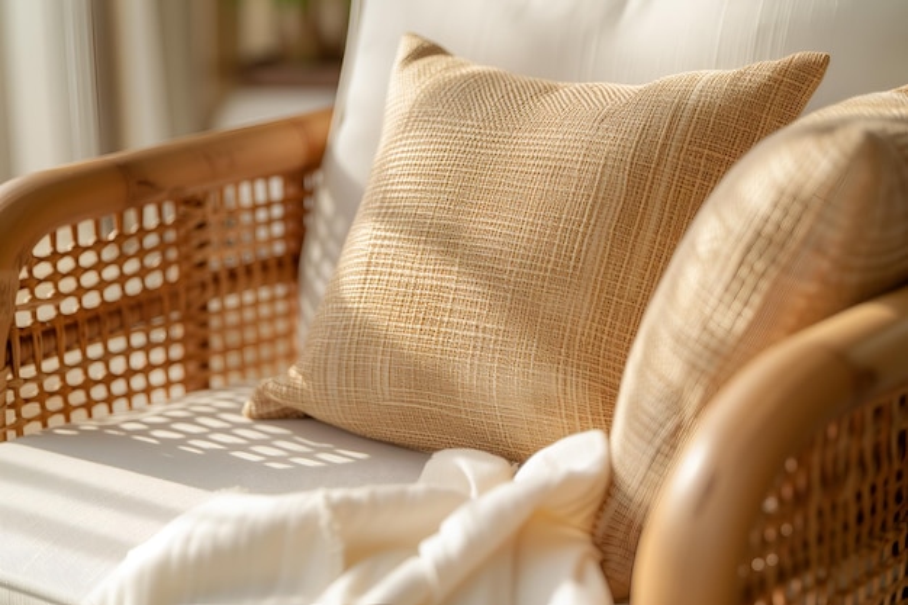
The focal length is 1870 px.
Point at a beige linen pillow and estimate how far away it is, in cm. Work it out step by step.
Position in the image: (517, 248)
Opposite edges: (251, 414), (826, 57)
Span in the image = √((826 - 251)² + (414 - 57)²) = 677 px
Physical span ≈ 57.0 cm
Distance = focal length × physical span / span in the image = 1870 × 57.0 / 677 = 157.4 cm
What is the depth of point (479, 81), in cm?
169.1
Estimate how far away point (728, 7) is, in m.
1.701
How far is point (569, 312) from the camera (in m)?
1.539
